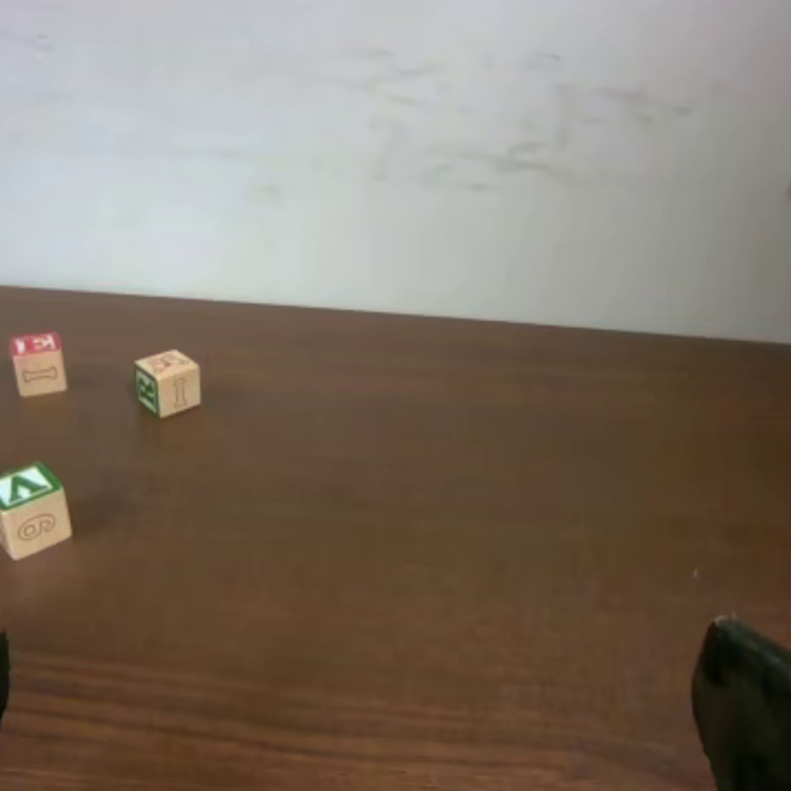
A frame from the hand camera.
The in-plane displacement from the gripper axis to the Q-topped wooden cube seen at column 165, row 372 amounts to 0.117 meters left and 0.103 meters down.
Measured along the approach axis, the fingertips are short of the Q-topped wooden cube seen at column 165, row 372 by 0.341 meters.
